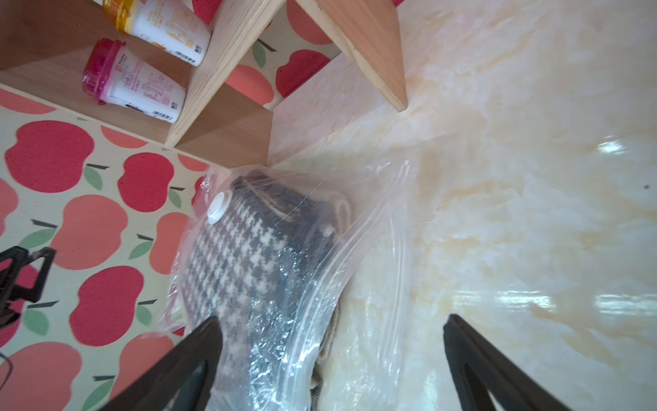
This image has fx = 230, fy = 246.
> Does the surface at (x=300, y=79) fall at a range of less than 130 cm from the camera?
Yes.
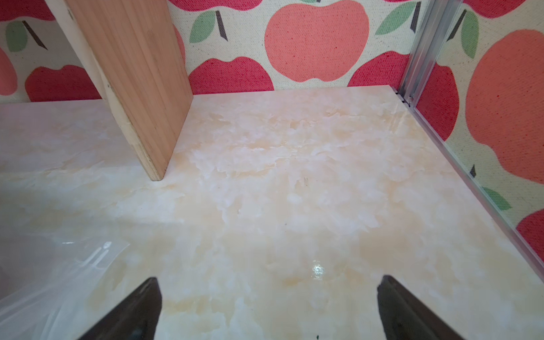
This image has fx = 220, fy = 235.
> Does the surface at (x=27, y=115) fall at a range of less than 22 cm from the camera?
No.
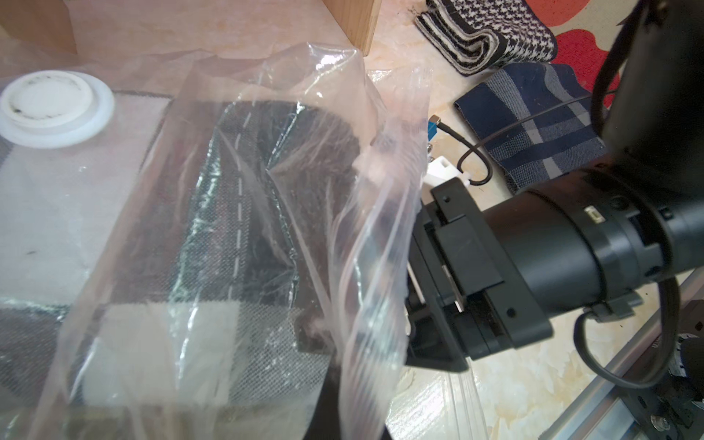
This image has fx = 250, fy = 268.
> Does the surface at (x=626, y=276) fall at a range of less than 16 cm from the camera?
Yes.
